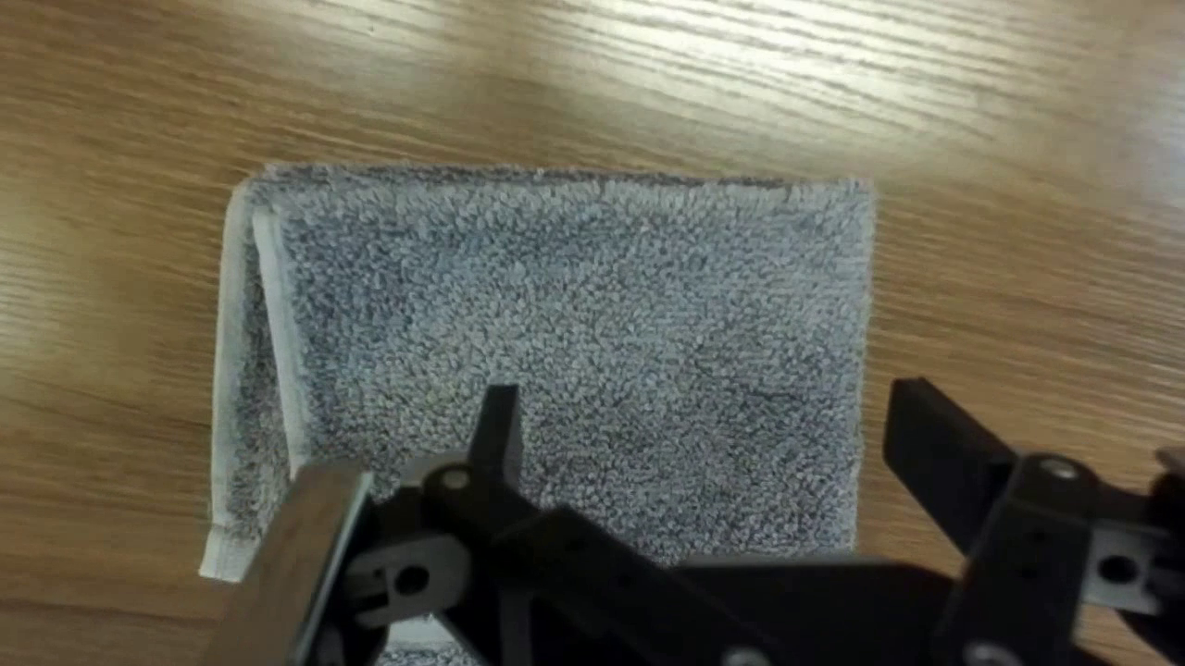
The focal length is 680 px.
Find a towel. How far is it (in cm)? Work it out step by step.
Location: (652, 297)
Endpoints: (215, 370), (861, 383)
Size in the image = sqrt((861 - 215)^2 + (383 - 370)^2) = 646 px
Actual size: about 20.3 cm
Depth = focal length * actual size / size in the image = 680 * 20.3 / 646 = 21.4 cm
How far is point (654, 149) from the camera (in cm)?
20.9
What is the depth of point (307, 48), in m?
0.199
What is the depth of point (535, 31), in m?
0.201
